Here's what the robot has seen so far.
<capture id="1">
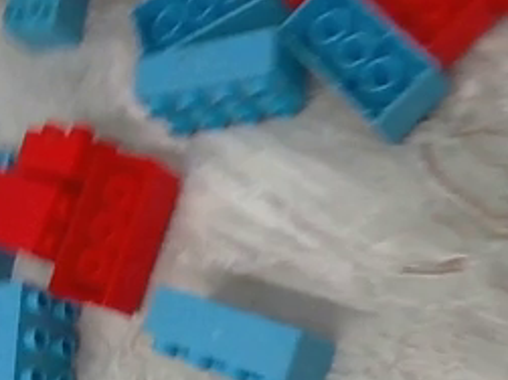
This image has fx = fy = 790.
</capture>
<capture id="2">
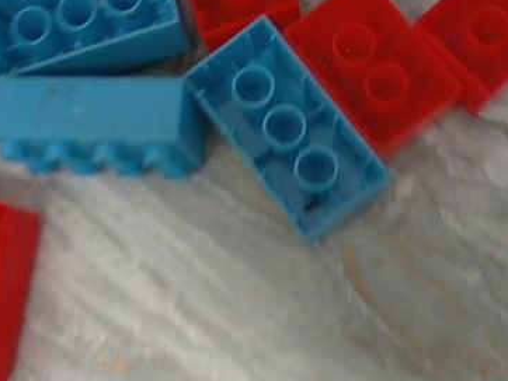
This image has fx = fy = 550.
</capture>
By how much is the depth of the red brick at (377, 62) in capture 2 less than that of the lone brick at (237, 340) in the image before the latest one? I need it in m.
0.114m
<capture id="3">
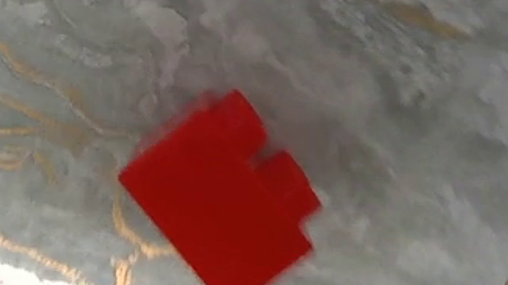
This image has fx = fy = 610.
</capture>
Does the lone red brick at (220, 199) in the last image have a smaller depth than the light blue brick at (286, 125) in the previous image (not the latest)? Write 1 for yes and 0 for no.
1
